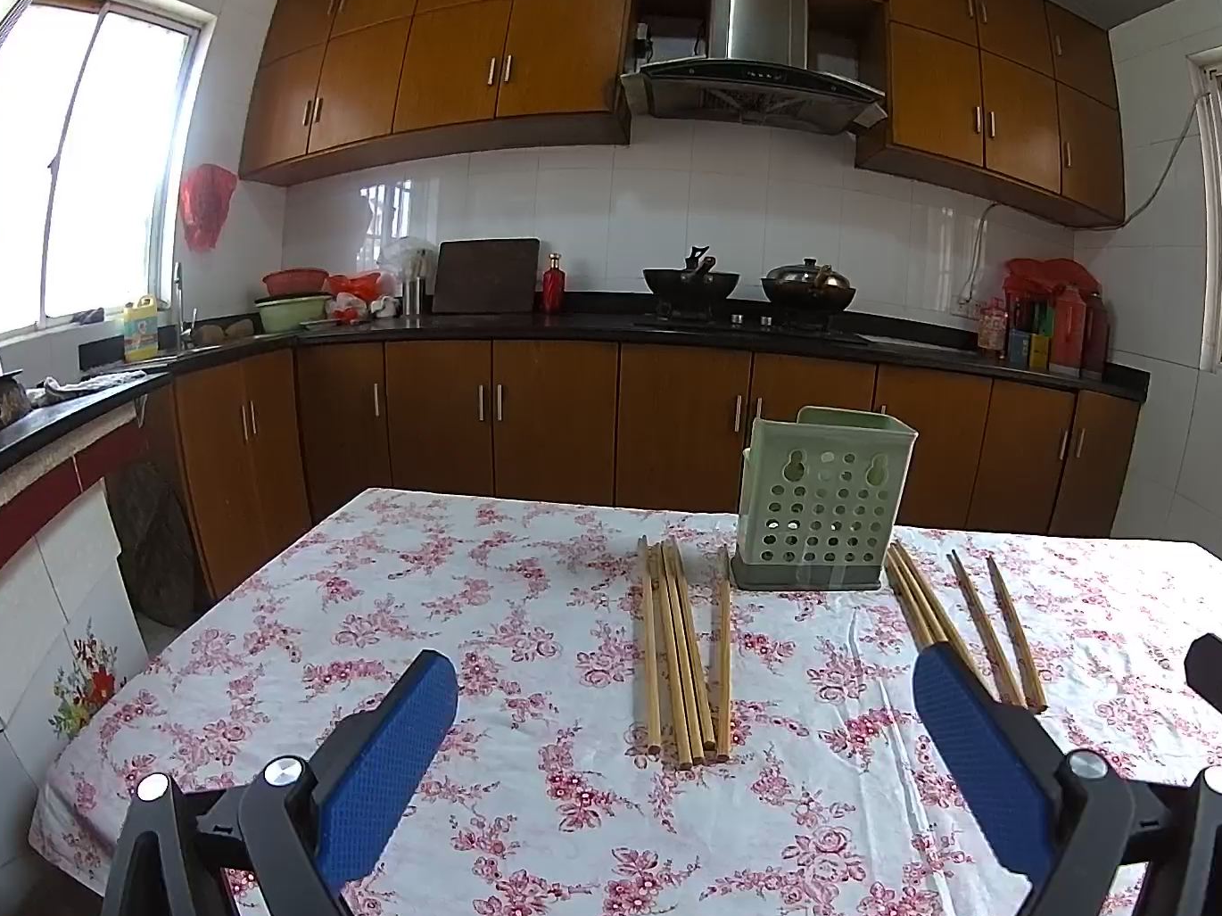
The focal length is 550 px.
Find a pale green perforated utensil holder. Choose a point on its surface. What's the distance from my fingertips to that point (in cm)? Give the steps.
Where the fingertips would meet: at (685, 637), depth ≈ 13.1 cm
Pale green perforated utensil holder: at (823, 480), depth ≈ 40.9 cm
Forward = object depth − fingertip depth = 40.9 − 13.1 = 27.8 cm
Right of the fingertips ≈ 10.5 cm
Down from the fingertips ≈ -4.5 cm
Total distance = √(forward² + right² + down²) = √(27.8² + 10.5² + (-4.5)²) = 30.1 cm
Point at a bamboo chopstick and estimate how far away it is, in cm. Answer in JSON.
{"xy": [650, 640], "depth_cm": 35.4}
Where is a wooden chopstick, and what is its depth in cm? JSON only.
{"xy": [1036, 693], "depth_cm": 30.5}
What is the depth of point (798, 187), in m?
1.83
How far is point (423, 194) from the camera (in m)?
1.81
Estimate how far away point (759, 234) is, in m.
1.89
